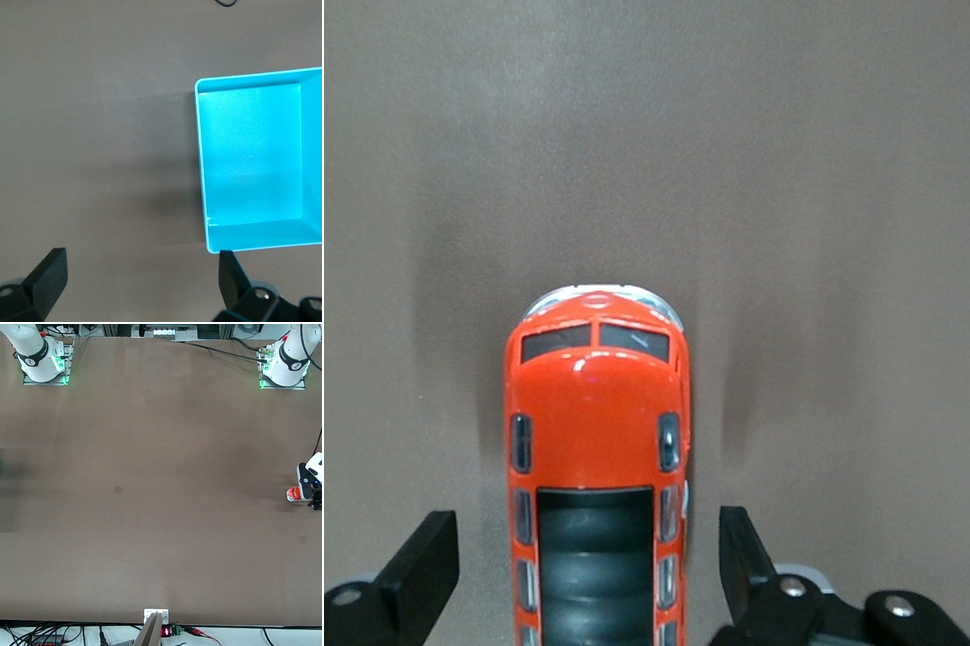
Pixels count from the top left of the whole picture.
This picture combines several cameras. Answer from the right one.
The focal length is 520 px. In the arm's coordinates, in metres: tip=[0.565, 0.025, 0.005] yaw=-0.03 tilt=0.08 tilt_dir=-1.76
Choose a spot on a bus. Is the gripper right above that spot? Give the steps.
Bus: pixel (594, 464)
Spot straight below the gripper: (590, 525)
Gap right in the image ≈ 0.005 m
Gap up in the image ≈ 0.038 m
Image right, in the arm's axes = (cos(yaw), sin(yaw)) = (cos(-0.03), sin(-0.03)) = (1.000, -0.030)
Image up, in the arm's axes = (-sin(yaw), cos(yaw)) = (0.030, 1.000)
Move = gap right · image right + gap up · image up = 0.005 · (1.000, -0.030) + 0.038 · (0.030, 1.000) = (0.006, 0.038) m
Goal = tip + move = (0.565, 0.025) + (0.006, 0.038) = (0.571, 0.063) m
Length of the move = √(0.006² + 0.038²) = 0.038 m
Lined up (within 0.02 m)? 0.038 ≥ 0.02, so no
